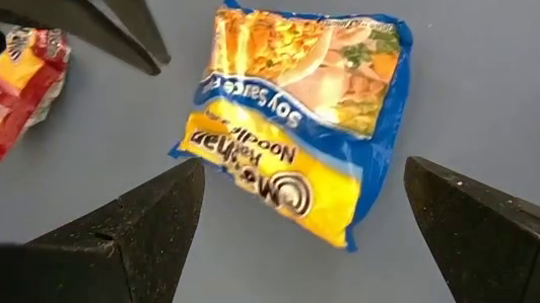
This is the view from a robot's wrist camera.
* **TCP to the blue-and-yellow noodle packet at 293,124 along tool axis (millimetres):** 53
* **the blue-and-yellow noodle packet at 293,124 lateral offset (millimetres; positive means left):** +5
